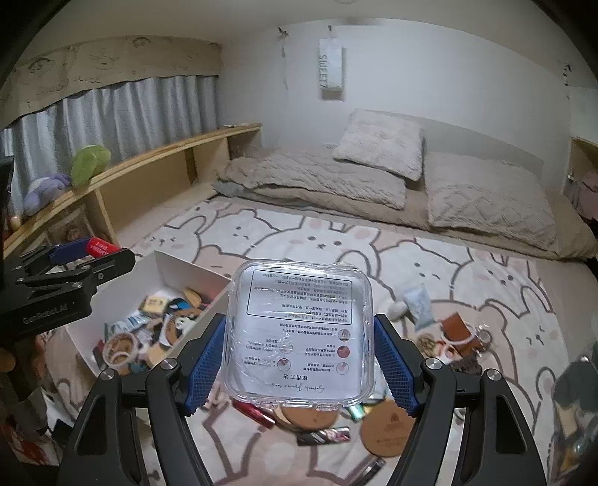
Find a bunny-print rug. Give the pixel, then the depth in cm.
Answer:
[317, 243], 72.3 cm

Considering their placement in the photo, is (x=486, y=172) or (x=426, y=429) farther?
(x=486, y=172)

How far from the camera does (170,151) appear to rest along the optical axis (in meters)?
0.723

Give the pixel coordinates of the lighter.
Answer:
(100, 246)

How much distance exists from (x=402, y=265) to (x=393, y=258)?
0.039 m

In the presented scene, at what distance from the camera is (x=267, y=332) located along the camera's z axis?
0.103m

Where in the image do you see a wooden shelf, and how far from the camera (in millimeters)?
(156, 175), 936 millimeters

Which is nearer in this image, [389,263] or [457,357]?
[457,357]

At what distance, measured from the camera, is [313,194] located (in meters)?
0.892

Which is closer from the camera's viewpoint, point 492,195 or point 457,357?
point 457,357

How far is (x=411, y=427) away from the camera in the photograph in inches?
10.09

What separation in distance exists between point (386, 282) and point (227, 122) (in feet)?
4.605

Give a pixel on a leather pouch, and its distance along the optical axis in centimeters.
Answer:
(455, 329), 39.8 centimeters

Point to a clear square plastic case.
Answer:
(299, 333)

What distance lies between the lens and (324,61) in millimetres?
820

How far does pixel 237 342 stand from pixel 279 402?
3.5cm

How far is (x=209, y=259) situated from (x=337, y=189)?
1.779ft

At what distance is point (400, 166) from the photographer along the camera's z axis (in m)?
0.856

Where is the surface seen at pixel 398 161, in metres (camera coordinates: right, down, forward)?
(0.413, -0.404, 0.853)

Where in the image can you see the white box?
(187, 267)

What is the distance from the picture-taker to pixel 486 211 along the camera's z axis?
66.5 cm

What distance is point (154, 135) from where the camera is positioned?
0.876 meters

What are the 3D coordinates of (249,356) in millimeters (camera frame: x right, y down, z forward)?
(-24, 46, 99)
